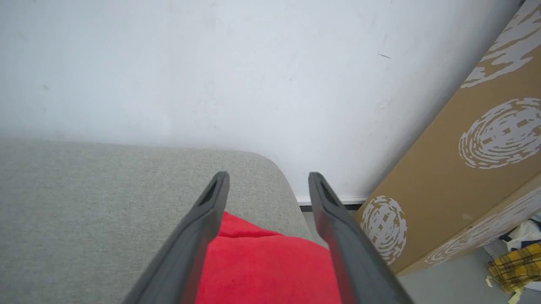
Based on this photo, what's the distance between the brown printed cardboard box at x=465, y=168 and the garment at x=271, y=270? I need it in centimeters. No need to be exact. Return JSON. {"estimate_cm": 64}
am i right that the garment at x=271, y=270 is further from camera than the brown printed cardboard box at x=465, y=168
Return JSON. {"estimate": false}
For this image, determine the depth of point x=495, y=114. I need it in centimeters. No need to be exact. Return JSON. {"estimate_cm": 51}
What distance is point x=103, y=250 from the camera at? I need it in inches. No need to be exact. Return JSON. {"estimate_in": 8}
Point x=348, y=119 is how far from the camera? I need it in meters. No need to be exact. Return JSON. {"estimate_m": 0.60}
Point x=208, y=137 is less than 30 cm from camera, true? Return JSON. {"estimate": false}
